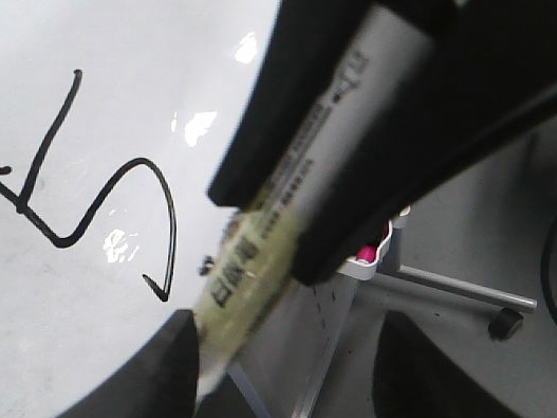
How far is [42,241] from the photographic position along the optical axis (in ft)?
0.766

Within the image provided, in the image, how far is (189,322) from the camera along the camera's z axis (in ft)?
0.343

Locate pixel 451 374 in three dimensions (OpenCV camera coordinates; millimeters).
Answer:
(28, 27, 85)

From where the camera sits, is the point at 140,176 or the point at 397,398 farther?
the point at 140,176

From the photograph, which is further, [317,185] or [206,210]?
[206,210]

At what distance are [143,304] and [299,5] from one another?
0.185m

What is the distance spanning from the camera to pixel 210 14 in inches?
12.60

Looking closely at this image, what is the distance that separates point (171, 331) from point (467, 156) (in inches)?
2.56

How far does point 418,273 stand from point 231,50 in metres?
0.993

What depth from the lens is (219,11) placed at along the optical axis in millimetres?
325

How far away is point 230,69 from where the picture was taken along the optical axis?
0.318 m

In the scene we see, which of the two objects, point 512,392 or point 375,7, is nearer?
point 375,7

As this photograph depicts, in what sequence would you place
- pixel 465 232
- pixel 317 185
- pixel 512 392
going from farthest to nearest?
pixel 465 232 → pixel 512 392 → pixel 317 185

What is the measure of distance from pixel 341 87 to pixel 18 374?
186 mm

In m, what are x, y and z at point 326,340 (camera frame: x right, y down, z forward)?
(0.064, 0.175, 0.698)

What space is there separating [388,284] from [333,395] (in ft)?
0.949

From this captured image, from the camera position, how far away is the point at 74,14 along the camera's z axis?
0.270 meters

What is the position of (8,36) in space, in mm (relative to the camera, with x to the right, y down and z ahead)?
(-127, -81, 249)

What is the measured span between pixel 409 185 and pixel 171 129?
207 mm

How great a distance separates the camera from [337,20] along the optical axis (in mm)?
97

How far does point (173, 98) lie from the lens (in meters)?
0.290

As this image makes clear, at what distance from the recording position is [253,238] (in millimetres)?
116

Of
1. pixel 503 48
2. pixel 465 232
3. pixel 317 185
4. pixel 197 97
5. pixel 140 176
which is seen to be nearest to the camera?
pixel 503 48
